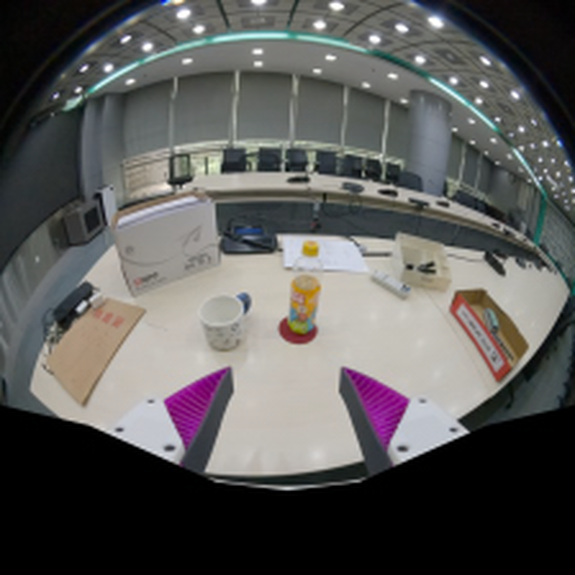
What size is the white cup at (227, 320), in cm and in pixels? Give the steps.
Physical size ≈ 8.8 cm
Edge pixels: (203, 329), (245, 315)
Apparent size = √((245 - 203)² + (329 - 315)²) = 44 px
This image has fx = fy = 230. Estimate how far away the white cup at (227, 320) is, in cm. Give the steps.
Depth = focal length × physical size / apparent size = 230 × 8.8 / 44 = 46.0 cm
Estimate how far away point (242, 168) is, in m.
3.966
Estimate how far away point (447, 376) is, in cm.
40.1
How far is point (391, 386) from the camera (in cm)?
39.6
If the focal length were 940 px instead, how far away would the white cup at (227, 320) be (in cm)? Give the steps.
Depth = focal length × physical size / apparent size = 940 × 8.8 / 44 = 188.0 cm
